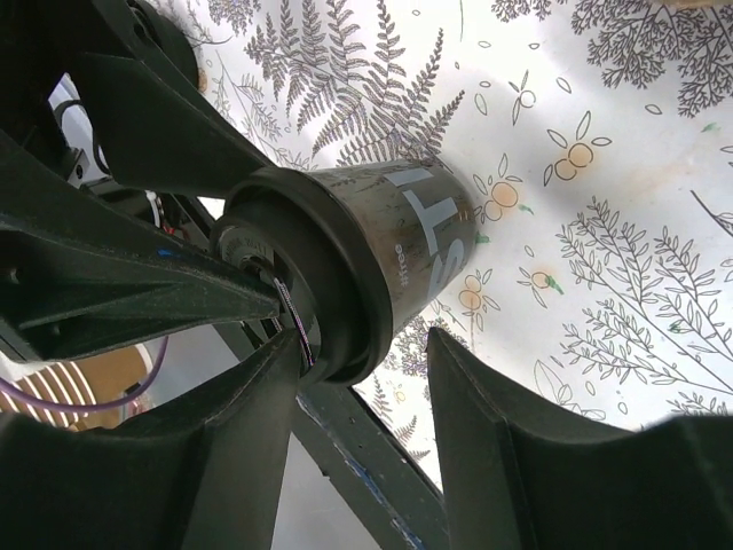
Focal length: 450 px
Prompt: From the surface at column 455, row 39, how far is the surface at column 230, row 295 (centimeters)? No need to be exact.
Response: 14 centimeters

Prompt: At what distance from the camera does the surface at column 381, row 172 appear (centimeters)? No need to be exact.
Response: 18 centimeters

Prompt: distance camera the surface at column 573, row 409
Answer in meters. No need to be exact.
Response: 0.22 meters

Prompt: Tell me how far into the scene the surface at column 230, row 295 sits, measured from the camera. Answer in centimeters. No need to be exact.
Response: 15 centimeters

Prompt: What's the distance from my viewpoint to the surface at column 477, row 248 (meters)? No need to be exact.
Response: 0.23 meters

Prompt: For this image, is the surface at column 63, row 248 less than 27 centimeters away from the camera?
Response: yes

